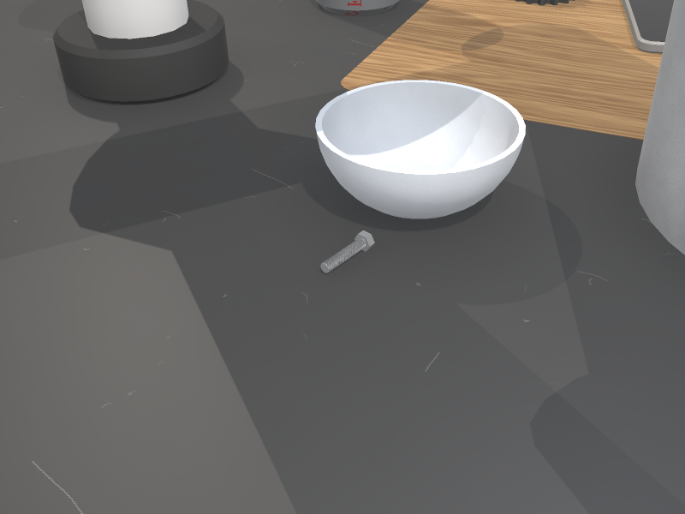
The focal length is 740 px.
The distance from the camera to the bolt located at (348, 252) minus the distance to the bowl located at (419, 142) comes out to -68 millimetres.
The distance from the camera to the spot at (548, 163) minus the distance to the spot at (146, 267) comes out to 68 millimetres.
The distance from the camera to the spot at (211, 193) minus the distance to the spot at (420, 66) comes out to -126 millimetres.
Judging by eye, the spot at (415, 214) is 332 millimetres from the camera.
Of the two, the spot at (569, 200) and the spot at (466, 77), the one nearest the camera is the spot at (569, 200).
